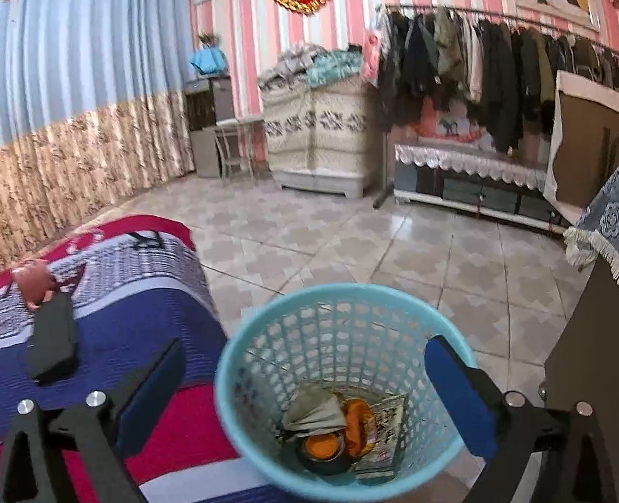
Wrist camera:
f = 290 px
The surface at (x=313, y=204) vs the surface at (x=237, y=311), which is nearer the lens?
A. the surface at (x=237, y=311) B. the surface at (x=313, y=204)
A
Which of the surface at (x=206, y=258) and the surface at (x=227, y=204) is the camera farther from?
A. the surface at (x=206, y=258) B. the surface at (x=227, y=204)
B
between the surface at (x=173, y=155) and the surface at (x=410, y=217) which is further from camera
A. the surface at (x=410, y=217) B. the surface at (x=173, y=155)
B
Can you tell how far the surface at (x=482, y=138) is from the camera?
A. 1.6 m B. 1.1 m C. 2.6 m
A
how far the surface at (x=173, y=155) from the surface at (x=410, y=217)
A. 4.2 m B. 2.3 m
B
